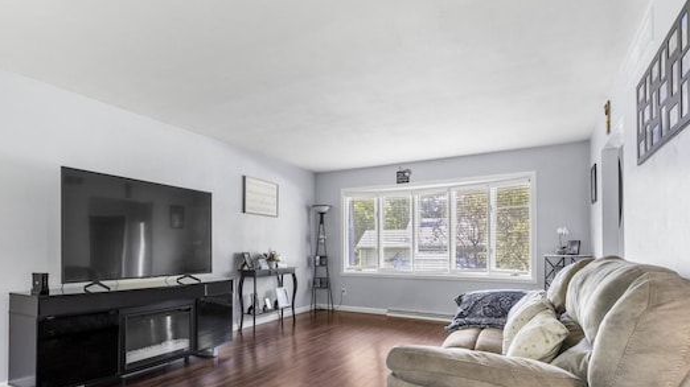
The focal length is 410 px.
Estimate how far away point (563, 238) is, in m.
5.303
